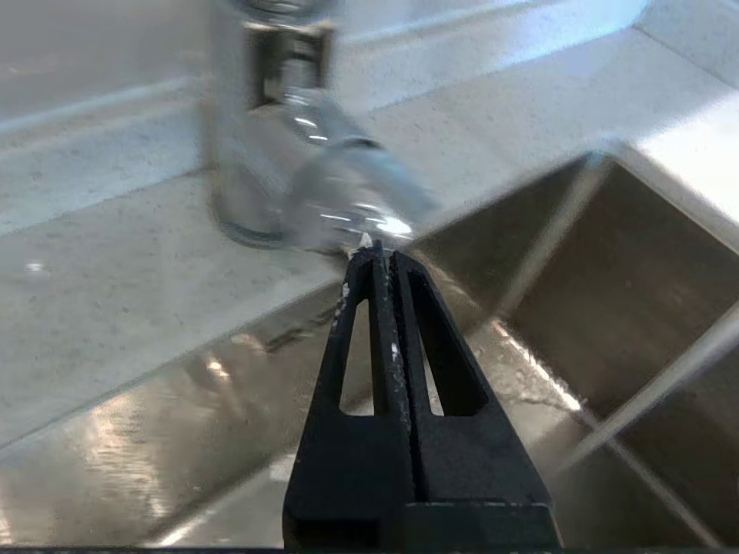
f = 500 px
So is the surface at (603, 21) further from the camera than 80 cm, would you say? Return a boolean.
False
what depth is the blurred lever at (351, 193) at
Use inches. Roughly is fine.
7
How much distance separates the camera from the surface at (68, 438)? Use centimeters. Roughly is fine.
21
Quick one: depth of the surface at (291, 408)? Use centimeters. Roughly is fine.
35
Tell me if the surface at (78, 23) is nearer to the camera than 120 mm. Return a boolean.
False
